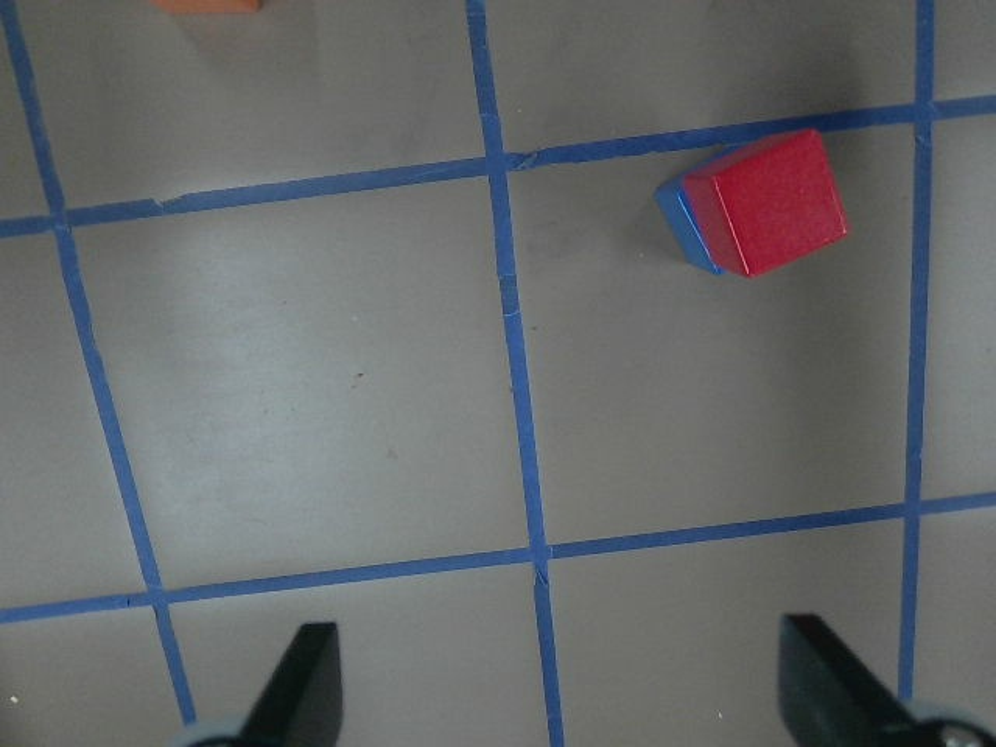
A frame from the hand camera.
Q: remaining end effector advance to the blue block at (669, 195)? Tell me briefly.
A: That'd be 22.6 cm.
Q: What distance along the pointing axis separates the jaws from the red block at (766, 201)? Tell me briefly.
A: I'd say 16.4 cm.
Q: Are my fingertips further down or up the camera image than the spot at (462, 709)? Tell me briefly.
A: The fingertips are further up in the camera image.
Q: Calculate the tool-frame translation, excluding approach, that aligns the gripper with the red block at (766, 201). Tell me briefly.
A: Shift 10.1 cm to the right and 11.4 cm up.
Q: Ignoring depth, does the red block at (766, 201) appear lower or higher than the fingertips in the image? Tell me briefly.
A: In the image, the red block at (766, 201) appears higher than the fingertips.
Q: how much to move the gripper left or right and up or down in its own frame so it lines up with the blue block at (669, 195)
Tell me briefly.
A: It's 7.4 cm to the right and 12.5 cm up.
